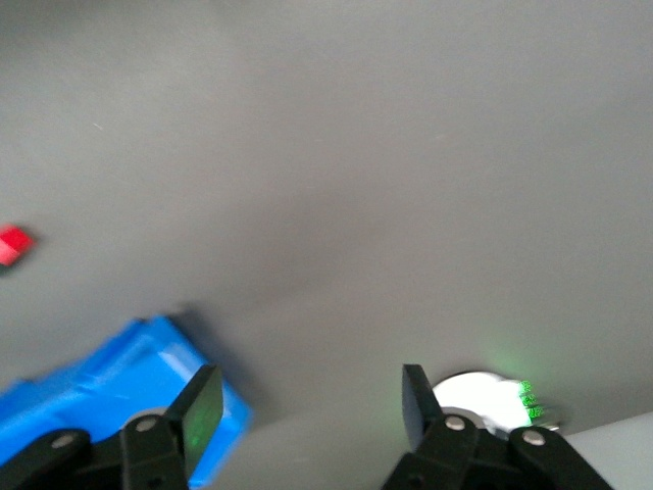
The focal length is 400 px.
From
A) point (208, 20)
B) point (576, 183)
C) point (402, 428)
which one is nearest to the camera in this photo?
point (208, 20)

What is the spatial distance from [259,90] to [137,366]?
508 mm

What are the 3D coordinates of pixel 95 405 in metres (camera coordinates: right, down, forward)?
(-0.431, 0.293, 0.720)

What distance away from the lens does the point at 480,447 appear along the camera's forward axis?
104 mm

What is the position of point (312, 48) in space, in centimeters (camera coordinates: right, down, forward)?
(-2.0, -24.3, 48.2)

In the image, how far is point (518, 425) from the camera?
0.666 meters

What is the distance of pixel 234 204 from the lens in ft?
1.873

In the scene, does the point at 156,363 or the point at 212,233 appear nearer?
the point at 212,233

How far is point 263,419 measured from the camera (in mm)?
767

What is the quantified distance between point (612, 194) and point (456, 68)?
0.304 metres

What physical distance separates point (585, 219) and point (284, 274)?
46.5cm

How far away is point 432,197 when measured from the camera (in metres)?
0.570

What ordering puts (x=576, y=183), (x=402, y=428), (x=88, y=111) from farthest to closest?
(x=402, y=428) → (x=576, y=183) → (x=88, y=111)

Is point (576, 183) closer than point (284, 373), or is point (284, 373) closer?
point (576, 183)

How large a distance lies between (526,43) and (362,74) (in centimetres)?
20.5

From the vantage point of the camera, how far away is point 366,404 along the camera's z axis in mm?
753

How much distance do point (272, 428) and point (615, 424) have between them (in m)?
0.690

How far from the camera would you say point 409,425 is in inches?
5.41

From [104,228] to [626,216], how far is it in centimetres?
78.3

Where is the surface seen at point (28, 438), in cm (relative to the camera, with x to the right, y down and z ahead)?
(-53.9, 34.4, 70.2)

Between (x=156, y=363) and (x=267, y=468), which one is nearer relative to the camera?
(x=156, y=363)

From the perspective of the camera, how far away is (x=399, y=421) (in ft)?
2.537

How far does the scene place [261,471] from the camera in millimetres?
836
